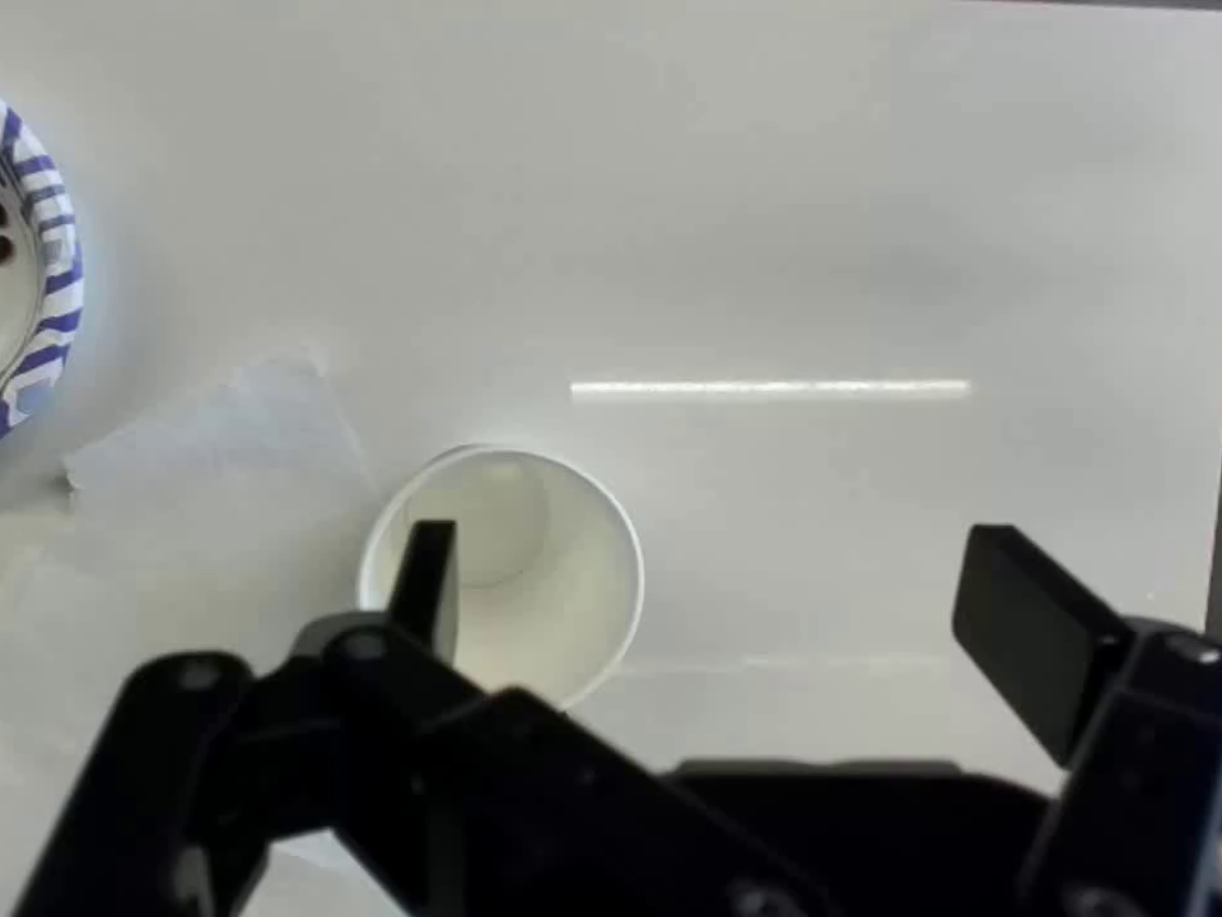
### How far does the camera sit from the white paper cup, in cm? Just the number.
37.7

